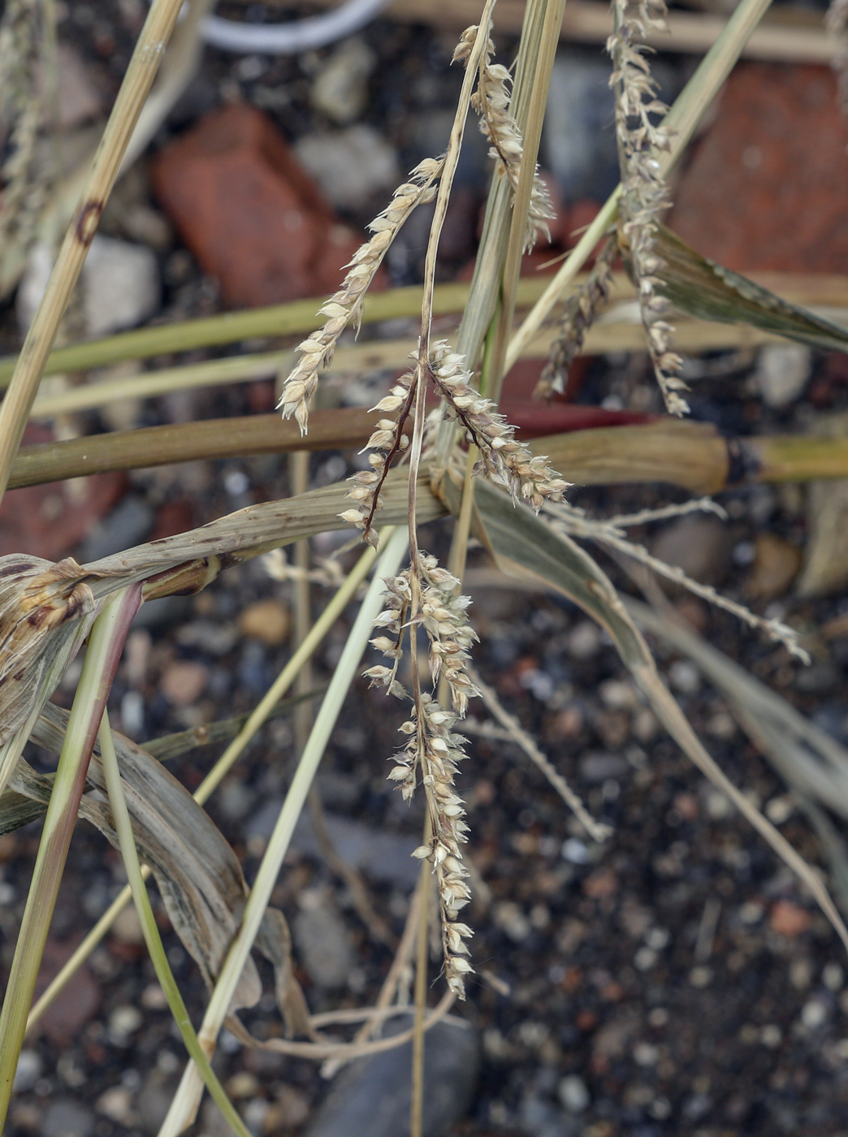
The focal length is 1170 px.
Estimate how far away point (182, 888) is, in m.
0.299
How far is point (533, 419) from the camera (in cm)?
32.6
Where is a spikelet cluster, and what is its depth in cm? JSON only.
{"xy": [433, 733], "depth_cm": 23.4}
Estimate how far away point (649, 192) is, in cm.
28.5
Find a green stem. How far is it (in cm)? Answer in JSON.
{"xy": [222, 761], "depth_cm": 33.6}
